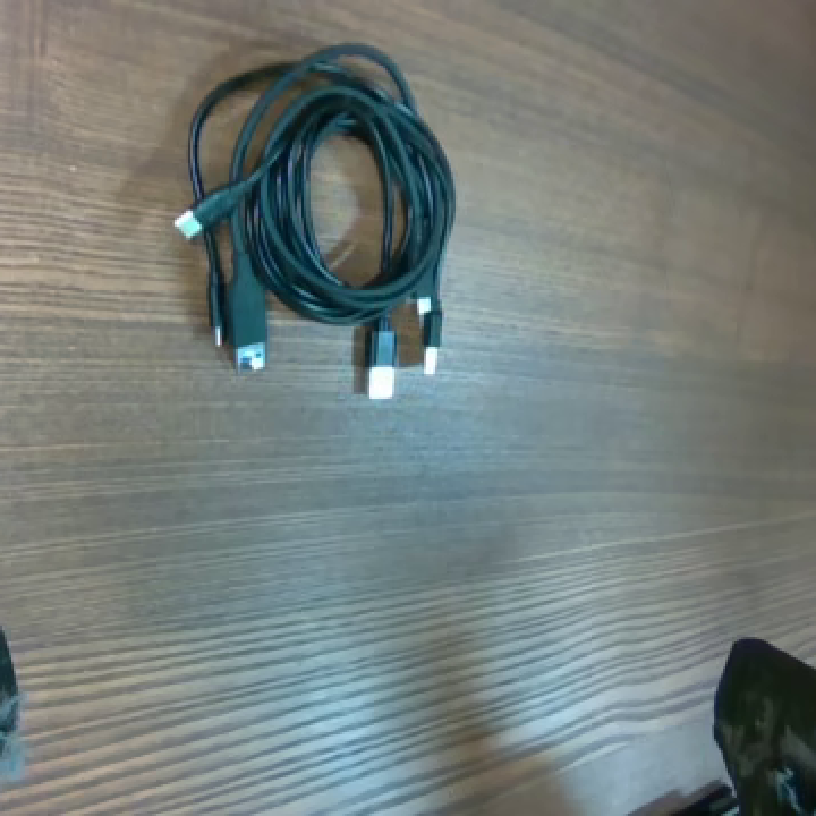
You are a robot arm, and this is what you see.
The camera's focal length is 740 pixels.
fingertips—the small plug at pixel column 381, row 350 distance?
It's 236 millimeters.
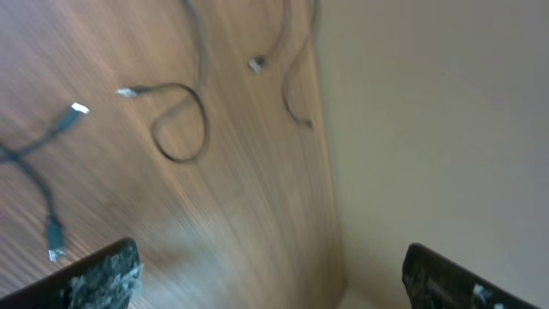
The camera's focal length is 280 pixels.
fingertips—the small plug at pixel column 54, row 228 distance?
It's 319 millimeters.
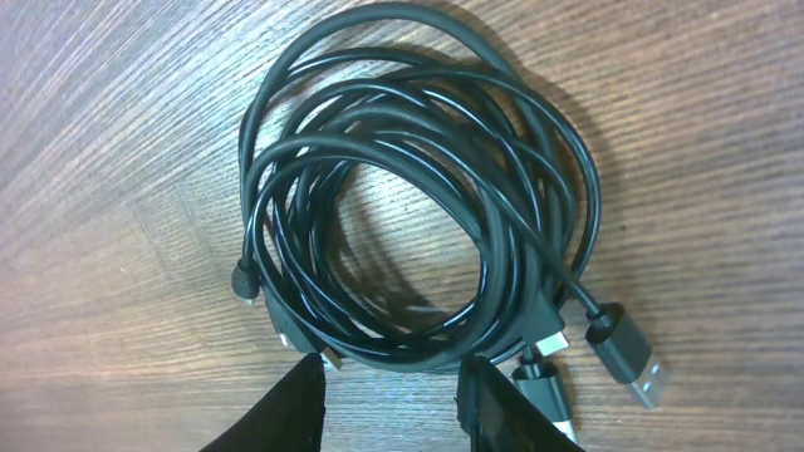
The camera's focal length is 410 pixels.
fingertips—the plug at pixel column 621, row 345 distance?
It's 59 millimeters.
